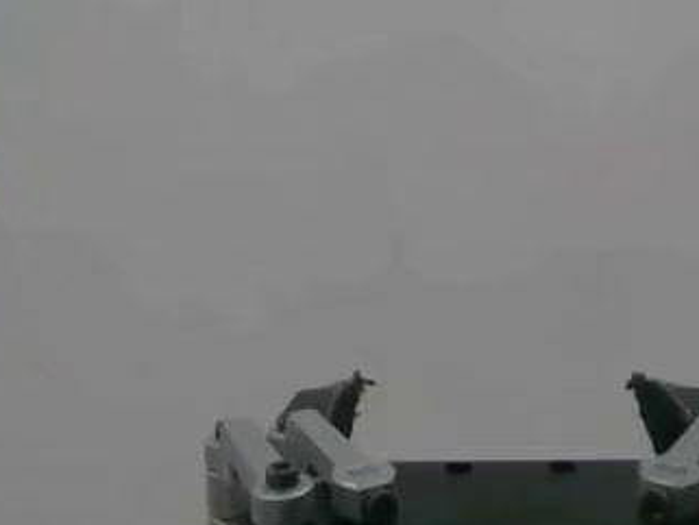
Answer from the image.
Would the surface at (286, 275) be more than 35 centimetres from the camera in this shot?
1: Yes
2: No
1: Yes
If I'm looking through this camera, how far away is the surface at (482, 46)?
1: 74.2 centimetres
2: 44.5 centimetres
1: 74.2 centimetres
How far would I have to move to get from the surface at (316, 81) to the surface at (286, 275) in a straight line?
1: 13.5 centimetres
2: 20.2 centimetres
3: 30.3 centimetres
2: 20.2 centimetres
Under 30 centimetres from the camera, the surface at (671, 92)?
1: Yes
2: No
2: No
What's the distance from my viewpoint to the surface at (271, 319)?
1: 73.0 centimetres
2: 117.9 centimetres
1: 73.0 centimetres
